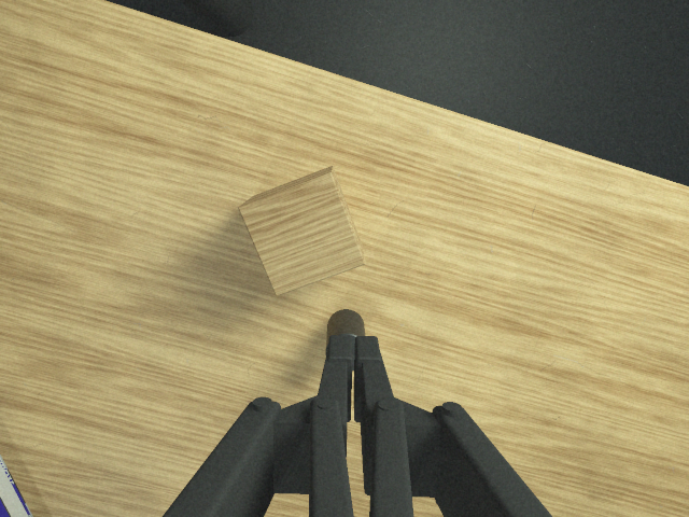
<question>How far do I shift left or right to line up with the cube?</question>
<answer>left: 2.3 centimeters</answer>
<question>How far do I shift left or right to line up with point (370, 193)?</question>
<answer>right: 1.2 centimeters</answer>
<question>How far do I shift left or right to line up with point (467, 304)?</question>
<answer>right: 7.3 centimeters</answer>
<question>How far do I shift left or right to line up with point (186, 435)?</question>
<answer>left: 10.7 centimeters</answer>
